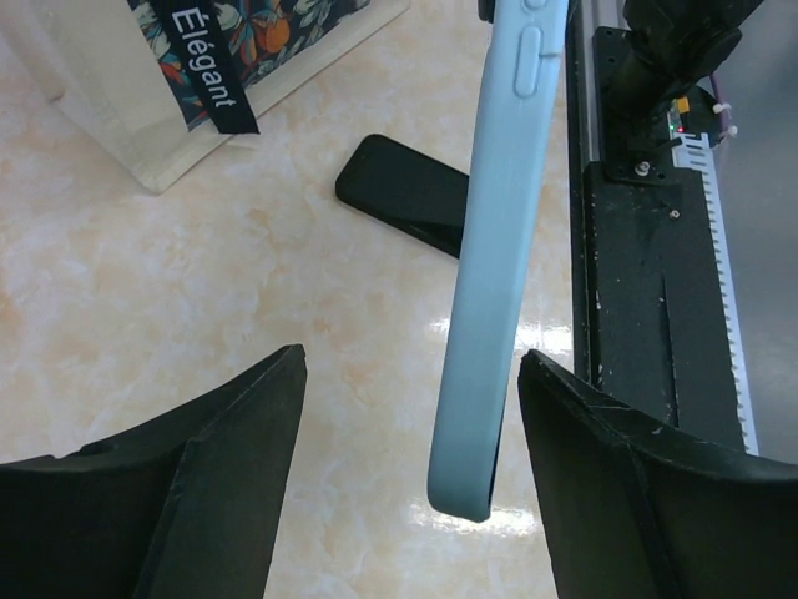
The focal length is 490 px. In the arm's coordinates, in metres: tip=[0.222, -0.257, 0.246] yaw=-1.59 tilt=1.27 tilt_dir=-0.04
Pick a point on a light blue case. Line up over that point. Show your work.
Light blue case: pixel (521, 63)
Spot straight below the gripper: (389, 446)
Gap right in the image ≈ 0.013 m
Gap up in the image ≈ 0.026 m
Image right, in the arm's axes = (cos(yaw), sin(yaw)) = (cos(-1.59), sin(-1.59)) = (-0.019, -1.000)
Image up, in the arm's axes = (-sin(yaw), cos(yaw)) = (1.000, -0.019)
Move = gap right × image right + gap up × image up = 0.013 × (-0.019, -1.000) + 0.026 × (1.000, -0.019) = (0.026, -0.013) m
Goal = tip + move = (0.222, -0.257) + (0.026, -0.013) = (0.248, -0.270) m
Distance to move = √(0.026² + (-0.013)²) = 0.029 m
Lined up before moving (within 0.02 m)? 0.029 ≥ 0.02, so no
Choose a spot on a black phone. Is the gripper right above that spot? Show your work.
Black phone: pixel (392, 181)
Spot straight below the gripper: (389, 446)
Gap right in the image ≈ -0.003 m
Gap up in the image ≈ 0.223 m
Image right, in the arm's axes = (cos(yaw), sin(yaw)) = (cos(-1.59), sin(-1.59)) = (-0.019, -1.000)
Image up, in the arm's axes = (-sin(yaw), cos(yaw)) = (1.000, -0.019)
Move = gap right × image right + gap up × image up = -0.003 × (-0.019, -1.000) + 0.223 × (1.000, -0.019) = (0.223, -0.001) m
Goal = tip + move = (0.222, -0.257) + (0.223, -0.001) = (0.445, -0.258) m
Distance to move = √(0.223² + (-0.001)²) = 0.223 m
Lined up (within 0.02 m)? 0.223 ≥ 0.02, so no
